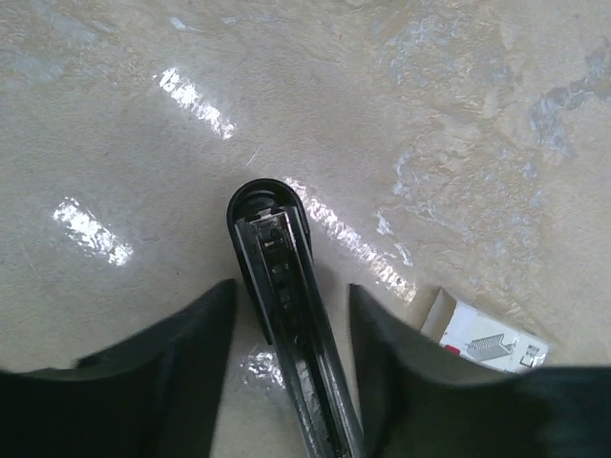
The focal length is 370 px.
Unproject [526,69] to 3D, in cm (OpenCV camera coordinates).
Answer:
(9.9, -7.5, 17.0)

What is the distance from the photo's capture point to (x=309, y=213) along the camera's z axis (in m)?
0.158

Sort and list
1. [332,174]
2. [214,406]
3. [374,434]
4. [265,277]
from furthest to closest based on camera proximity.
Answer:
[332,174], [265,277], [214,406], [374,434]

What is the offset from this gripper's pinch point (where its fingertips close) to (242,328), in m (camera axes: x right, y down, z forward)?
(-0.021, 0.017, 0.009)

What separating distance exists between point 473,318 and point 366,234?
0.059 meters

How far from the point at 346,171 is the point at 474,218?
66 millimetres

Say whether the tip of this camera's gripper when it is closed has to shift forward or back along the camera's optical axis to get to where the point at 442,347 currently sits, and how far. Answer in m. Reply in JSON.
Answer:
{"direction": "back", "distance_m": 0.061}

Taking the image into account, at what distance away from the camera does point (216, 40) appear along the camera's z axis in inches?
5.62

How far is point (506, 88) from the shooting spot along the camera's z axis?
0.169 metres

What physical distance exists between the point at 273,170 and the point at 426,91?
76 mm

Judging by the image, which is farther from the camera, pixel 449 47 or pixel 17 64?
pixel 449 47

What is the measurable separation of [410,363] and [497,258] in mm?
125

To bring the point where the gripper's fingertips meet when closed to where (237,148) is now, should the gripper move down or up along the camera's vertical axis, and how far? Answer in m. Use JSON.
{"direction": "up", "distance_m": 0.058}

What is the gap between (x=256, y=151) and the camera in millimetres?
150

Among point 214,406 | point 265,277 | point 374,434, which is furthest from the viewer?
point 265,277

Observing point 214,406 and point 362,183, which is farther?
point 362,183

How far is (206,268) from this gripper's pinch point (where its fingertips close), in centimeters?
3.6

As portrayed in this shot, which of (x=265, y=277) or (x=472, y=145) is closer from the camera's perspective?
(x=265, y=277)

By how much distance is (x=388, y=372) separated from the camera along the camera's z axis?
0.076 meters

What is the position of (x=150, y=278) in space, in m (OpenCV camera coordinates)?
(-0.064, 0.018, 0.148)

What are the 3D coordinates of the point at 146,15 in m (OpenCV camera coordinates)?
(-0.061, -0.081, 0.137)

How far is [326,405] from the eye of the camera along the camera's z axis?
142 mm

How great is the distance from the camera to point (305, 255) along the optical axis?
13.7 centimetres

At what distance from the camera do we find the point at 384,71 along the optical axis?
0.157 m

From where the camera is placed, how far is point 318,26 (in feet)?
0.491

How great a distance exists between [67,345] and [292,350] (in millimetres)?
89

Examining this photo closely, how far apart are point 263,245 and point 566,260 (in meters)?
0.156
